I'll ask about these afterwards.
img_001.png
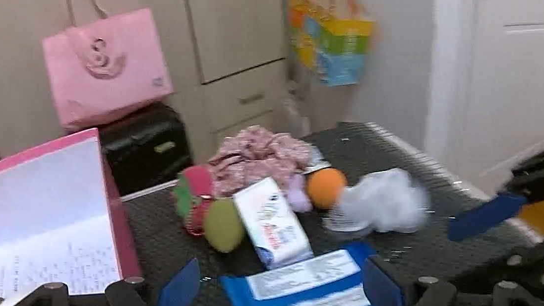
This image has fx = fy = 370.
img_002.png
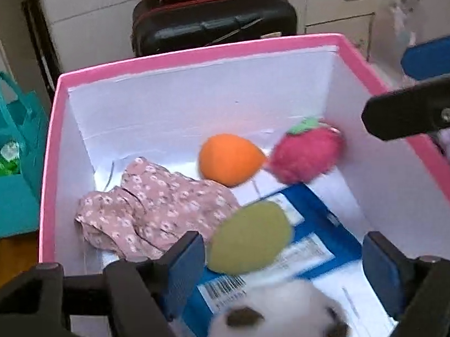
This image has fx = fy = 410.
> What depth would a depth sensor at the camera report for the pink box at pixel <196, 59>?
Approximately 0.272 metres.
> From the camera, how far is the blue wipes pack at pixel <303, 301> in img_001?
Approximately 0.275 metres.
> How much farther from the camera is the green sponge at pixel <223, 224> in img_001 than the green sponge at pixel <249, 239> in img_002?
0.100 metres.
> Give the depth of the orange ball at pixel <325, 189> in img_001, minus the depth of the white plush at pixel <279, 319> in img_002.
0.191 metres.
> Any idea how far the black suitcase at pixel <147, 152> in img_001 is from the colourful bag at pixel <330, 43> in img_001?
Approximately 0.547 metres.
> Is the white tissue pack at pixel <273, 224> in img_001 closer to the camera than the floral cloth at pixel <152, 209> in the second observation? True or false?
False.
